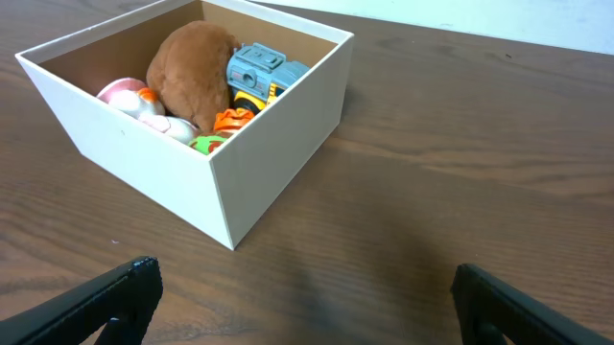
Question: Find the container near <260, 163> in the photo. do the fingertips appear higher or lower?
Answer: Lower.

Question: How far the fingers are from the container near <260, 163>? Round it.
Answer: About 13 cm.

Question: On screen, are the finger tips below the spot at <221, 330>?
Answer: No.

